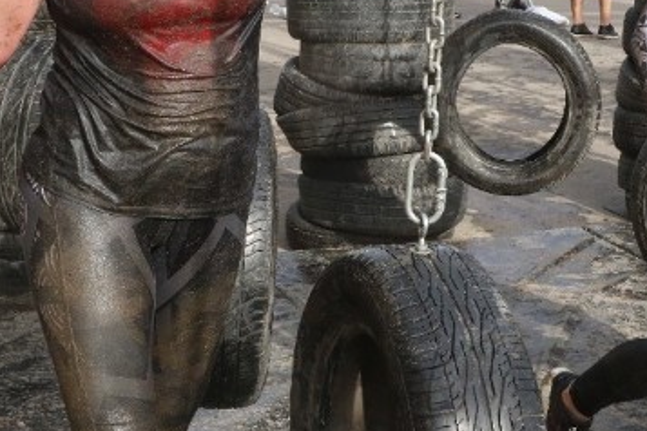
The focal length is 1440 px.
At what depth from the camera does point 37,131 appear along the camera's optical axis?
110 inches

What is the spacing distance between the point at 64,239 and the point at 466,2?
47.4 ft

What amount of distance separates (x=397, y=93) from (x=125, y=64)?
388 cm

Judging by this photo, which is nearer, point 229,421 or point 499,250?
point 229,421

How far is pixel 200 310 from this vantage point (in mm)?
2767

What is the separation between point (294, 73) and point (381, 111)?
47 centimetres

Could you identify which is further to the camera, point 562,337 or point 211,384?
point 562,337

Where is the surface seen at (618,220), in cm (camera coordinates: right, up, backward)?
(147, -2, -714)

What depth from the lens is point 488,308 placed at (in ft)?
8.47

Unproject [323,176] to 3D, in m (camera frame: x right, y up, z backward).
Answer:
(0.00, 0.18, -6.63)

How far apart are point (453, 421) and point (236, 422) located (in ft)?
6.98

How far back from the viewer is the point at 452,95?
5920 millimetres

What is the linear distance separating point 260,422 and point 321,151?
7.28 feet

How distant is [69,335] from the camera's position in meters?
2.62

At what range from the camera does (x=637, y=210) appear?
3.84 metres

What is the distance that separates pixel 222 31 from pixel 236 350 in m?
0.79

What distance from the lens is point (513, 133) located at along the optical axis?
945cm

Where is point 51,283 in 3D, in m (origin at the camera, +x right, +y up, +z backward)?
(-0.49, -0.12, -2.64)

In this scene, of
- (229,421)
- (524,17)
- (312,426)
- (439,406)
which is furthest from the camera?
(524,17)

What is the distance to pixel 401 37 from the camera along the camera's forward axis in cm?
636

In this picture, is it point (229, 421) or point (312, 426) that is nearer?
point (312, 426)

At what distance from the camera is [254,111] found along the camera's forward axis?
9.32ft

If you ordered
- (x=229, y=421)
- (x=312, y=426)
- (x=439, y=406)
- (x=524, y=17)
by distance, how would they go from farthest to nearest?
(x=524, y=17), (x=229, y=421), (x=312, y=426), (x=439, y=406)
